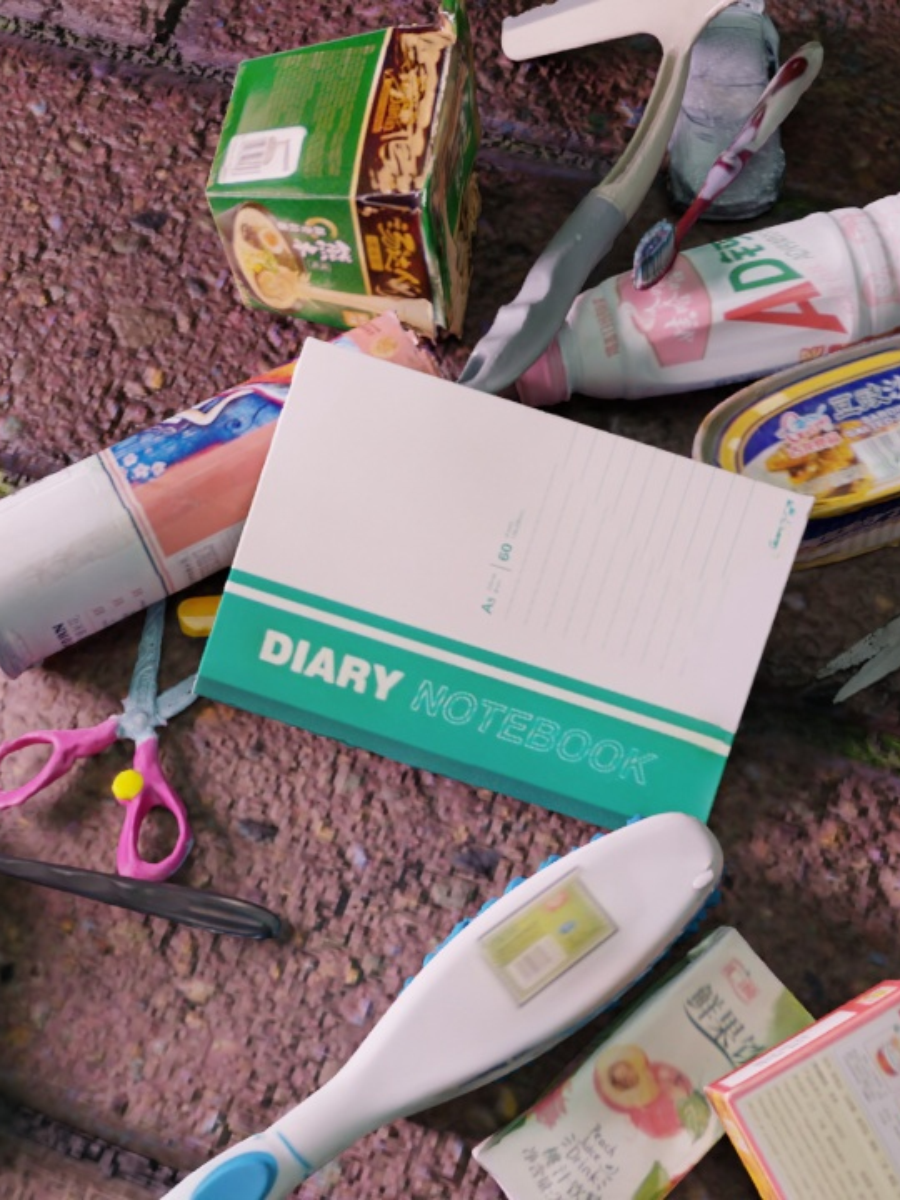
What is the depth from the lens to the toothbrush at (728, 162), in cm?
67.1
